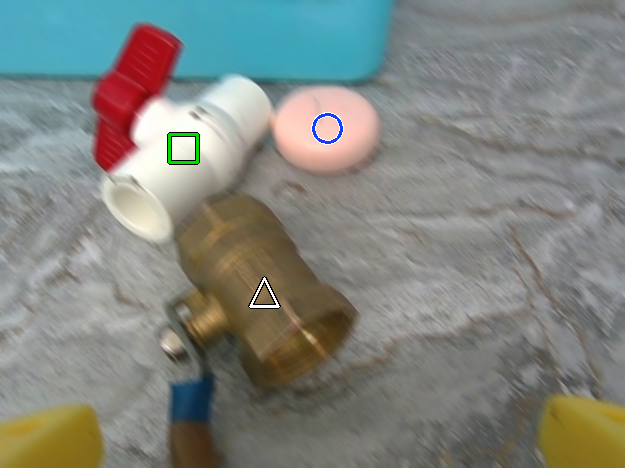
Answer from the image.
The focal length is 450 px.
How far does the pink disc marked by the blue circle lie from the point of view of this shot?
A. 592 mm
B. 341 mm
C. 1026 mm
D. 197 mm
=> D. 197 mm
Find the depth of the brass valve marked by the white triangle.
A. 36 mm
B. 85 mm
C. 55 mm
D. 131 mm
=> D. 131 mm
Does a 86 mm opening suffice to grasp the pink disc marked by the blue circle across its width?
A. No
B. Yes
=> B. Yes
